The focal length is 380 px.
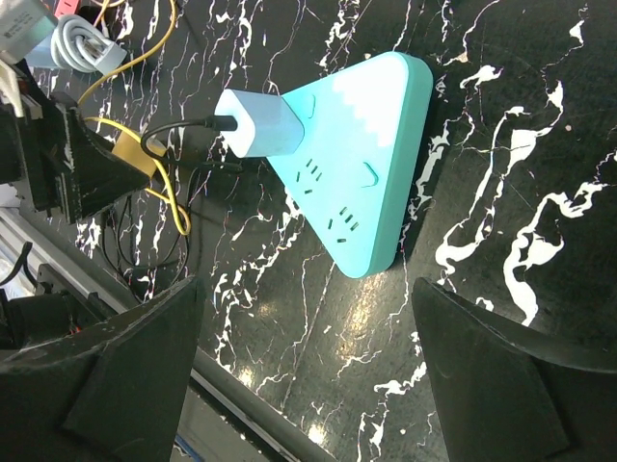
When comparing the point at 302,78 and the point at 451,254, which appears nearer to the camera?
the point at 451,254

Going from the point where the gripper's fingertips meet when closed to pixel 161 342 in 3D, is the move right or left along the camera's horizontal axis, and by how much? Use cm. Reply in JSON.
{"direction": "left", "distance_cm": 4.1}

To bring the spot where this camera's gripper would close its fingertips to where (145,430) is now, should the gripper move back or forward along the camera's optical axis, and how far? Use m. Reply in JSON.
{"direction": "back", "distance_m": 0.053}

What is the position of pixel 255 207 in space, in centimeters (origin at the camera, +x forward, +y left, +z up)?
(32.6, 4.9, 2.4)

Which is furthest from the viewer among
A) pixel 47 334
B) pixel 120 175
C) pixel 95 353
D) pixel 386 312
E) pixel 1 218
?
pixel 1 218

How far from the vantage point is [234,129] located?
0.766 ft

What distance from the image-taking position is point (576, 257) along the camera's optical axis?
0.661 ft

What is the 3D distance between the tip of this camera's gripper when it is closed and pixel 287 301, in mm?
165

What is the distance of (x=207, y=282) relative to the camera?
36.2 cm

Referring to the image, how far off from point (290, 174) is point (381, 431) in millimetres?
193

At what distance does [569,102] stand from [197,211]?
306 mm

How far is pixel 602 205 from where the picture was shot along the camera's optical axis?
0.20 metres

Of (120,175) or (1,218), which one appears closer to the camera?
(120,175)

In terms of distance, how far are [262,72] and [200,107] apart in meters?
0.08

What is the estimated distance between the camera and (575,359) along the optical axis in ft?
0.22

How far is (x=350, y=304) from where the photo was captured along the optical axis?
0.912ft

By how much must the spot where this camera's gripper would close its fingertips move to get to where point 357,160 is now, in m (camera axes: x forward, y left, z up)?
(0.081, -0.029, 0.065)

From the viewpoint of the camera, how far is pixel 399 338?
0.844ft

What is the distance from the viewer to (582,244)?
0.20 m

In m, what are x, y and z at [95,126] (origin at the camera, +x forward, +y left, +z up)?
(0.471, 0.273, 0.137)

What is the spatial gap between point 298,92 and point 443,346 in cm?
19.5

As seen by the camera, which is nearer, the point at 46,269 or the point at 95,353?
the point at 95,353

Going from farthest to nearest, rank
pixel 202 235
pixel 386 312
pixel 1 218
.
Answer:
1. pixel 1 218
2. pixel 202 235
3. pixel 386 312

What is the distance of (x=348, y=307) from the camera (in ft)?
0.91

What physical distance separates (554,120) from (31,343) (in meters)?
0.56

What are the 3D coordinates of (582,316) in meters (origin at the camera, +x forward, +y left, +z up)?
(0.200, -0.145, -0.044)

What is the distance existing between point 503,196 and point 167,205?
1.037ft
